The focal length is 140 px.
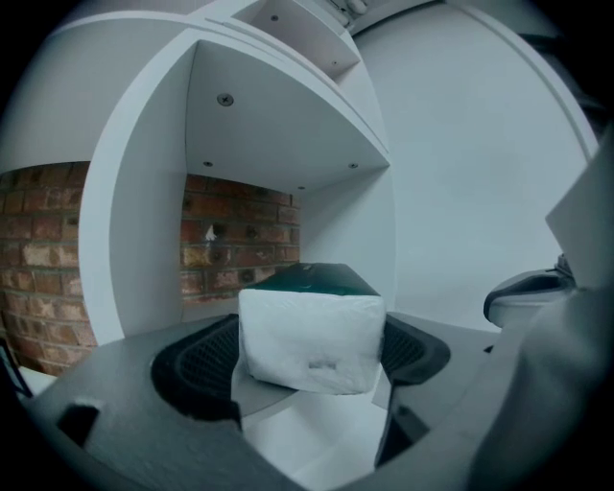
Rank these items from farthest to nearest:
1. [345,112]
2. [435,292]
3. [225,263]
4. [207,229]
[225,263] > [207,229] > [435,292] > [345,112]

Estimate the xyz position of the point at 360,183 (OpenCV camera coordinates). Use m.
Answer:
(0.092, -0.106, 0.231)

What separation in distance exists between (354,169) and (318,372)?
0.257 meters

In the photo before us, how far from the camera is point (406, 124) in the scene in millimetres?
180

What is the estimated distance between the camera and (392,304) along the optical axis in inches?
7.62

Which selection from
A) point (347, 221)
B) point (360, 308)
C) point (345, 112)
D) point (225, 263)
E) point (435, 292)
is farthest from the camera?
point (225, 263)

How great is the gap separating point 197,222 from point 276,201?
0.223 meters

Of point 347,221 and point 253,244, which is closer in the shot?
point 347,221

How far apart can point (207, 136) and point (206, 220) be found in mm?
218

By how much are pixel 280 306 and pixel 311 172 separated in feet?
0.741

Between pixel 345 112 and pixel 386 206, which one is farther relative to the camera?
pixel 386 206

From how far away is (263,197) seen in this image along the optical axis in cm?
38.6

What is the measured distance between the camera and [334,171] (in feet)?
0.738

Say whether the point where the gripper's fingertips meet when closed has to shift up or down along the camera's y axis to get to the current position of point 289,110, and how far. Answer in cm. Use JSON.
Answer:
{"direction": "up", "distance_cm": 17.9}

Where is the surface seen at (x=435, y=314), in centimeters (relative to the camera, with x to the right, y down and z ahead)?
(19.2, 10.4, 16.2)

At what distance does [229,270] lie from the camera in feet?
1.093

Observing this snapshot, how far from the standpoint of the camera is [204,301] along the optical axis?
11.45 inches

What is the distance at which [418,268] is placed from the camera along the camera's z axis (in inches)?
7.33

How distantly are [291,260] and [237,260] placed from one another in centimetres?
16.8

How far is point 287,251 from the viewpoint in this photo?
44.7 centimetres

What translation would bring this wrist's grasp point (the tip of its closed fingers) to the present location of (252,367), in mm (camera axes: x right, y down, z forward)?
(-41, 20, -42)

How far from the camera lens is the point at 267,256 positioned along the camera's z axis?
1.319ft

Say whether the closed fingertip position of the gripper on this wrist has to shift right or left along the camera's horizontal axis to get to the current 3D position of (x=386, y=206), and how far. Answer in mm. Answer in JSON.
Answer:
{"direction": "right", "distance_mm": 112}

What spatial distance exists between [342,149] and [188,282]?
393mm

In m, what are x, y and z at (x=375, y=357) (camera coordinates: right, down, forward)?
(0.039, 0.064, 0.065)

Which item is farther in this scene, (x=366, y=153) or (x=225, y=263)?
(x=225, y=263)

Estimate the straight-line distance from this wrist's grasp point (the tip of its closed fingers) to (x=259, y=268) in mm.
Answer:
310
